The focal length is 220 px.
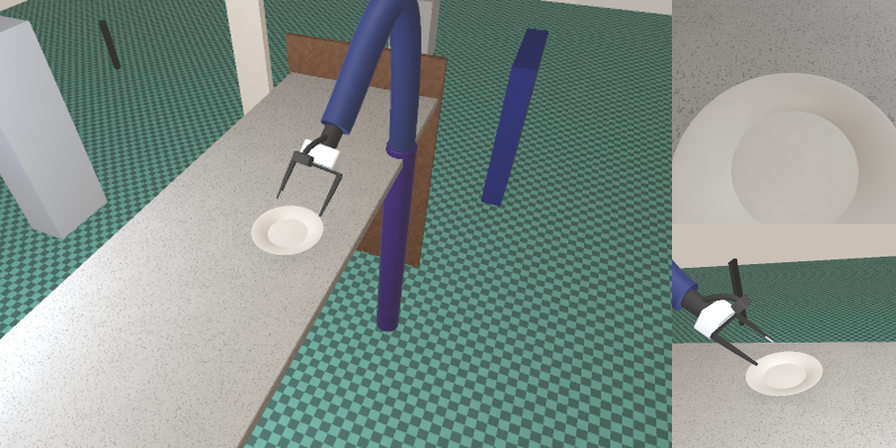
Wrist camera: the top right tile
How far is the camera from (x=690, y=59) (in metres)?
0.241

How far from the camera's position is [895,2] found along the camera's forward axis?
333 mm

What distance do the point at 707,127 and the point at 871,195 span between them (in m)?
0.132

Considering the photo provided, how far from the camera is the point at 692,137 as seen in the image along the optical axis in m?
0.168

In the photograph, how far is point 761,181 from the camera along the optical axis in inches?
6.25

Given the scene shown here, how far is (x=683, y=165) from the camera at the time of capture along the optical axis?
155mm

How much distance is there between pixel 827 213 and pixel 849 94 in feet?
0.342

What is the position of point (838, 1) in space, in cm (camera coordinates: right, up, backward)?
(8.4, 17.0, -32.8)

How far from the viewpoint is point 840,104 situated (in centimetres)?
19.3

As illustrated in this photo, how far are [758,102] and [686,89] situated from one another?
0.075 metres

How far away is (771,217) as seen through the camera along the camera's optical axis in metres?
0.144

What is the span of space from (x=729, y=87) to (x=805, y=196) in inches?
4.98

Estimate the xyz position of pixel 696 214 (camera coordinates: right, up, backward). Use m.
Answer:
(-0.053, -0.063, -0.138)

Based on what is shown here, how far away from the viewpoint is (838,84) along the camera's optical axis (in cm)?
20.2

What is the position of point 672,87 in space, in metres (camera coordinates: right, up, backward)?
(-0.105, 0.023, -0.216)

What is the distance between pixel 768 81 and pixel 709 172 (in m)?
0.092

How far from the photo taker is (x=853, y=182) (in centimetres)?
15.8
